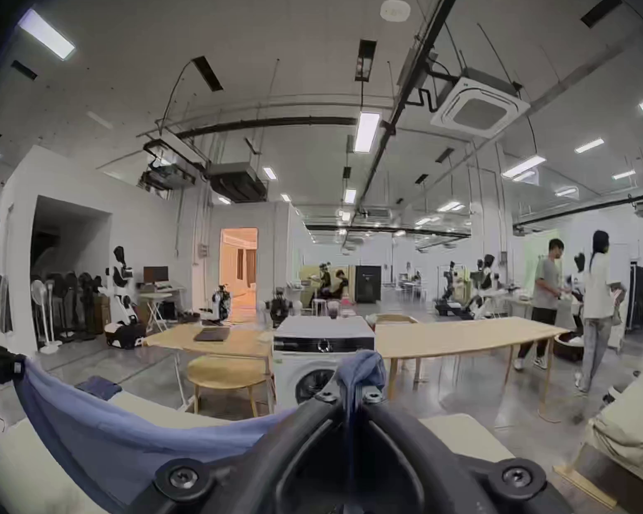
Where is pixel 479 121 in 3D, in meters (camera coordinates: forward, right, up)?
(2.345, 2.027, 1.891)

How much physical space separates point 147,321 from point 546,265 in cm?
638.5

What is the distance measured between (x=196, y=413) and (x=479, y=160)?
7858mm

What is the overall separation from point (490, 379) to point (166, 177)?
7018 millimetres

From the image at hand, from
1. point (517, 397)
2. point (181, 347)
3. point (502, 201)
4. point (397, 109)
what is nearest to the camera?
point (181, 347)

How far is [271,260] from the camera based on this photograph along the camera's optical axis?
6.228 m

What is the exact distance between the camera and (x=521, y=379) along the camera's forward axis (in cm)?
176.0

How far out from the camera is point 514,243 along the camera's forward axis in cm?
496.9

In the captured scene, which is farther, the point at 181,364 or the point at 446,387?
the point at 181,364

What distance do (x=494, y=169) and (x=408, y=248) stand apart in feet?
12.429

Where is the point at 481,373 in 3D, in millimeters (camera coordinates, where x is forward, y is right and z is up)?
(2146, 1918, -1388)

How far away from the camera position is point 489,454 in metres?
0.464

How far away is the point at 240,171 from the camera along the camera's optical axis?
485.4 cm

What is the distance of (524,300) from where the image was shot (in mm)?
3069

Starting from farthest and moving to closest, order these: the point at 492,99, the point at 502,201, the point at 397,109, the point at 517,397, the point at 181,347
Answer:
the point at 502,201 → the point at 397,109 → the point at 492,99 → the point at 517,397 → the point at 181,347

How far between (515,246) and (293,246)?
6.365 meters

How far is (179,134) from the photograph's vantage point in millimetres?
3529

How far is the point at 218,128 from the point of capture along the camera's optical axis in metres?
3.527

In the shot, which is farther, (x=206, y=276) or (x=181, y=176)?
(x=206, y=276)

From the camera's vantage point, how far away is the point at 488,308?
342.3 centimetres

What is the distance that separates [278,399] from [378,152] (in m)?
4.530

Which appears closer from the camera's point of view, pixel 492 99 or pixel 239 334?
pixel 239 334

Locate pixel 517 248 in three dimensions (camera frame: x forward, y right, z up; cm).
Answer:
(492.8, 530.2, 36.0)
